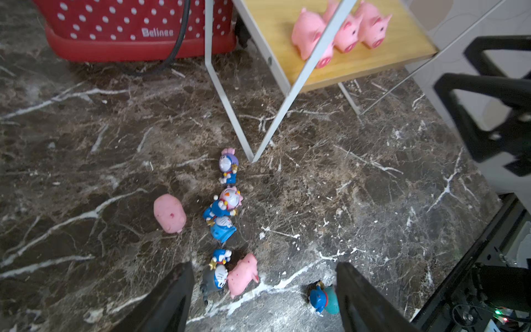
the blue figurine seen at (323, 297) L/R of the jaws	Right.
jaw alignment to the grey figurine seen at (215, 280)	Left 56 mm, then down 121 mm.
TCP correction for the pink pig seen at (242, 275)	Left 25 mm, then down 124 mm.
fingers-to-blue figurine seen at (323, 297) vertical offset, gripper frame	Down 172 mm.
